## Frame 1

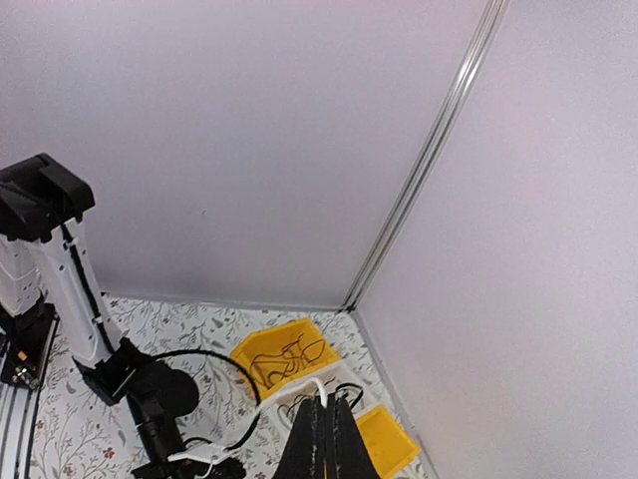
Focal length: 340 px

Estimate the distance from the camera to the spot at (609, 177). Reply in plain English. Depth: 36.3 centimetres.
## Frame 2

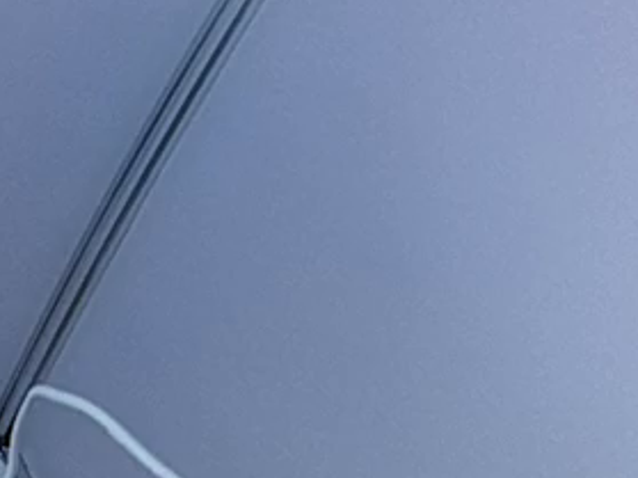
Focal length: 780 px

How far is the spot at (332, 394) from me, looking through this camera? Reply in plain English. 63.0 centimetres from the camera.
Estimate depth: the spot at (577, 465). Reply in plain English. Roughly 48.8 centimetres from the viewpoint.
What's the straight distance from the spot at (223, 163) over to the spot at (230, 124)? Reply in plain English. I'd say 4.1 centimetres.
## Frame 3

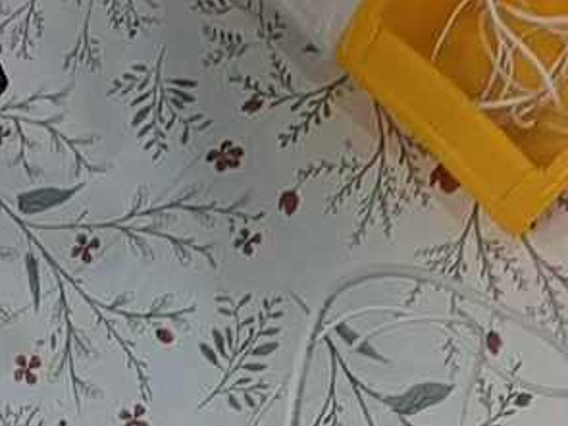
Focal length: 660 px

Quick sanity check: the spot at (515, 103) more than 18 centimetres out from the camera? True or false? True.
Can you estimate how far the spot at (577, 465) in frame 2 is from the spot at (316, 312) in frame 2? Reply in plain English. Estimated: 26.1 centimetres.
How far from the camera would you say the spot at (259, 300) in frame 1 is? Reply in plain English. 86.1 centimetres from the camera.
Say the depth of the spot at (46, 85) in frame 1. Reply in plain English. Depth: 42.5 centimetres.
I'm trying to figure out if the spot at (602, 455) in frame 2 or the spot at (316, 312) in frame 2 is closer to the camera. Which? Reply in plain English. The spot at (602, 455) in frame 2 is in front.
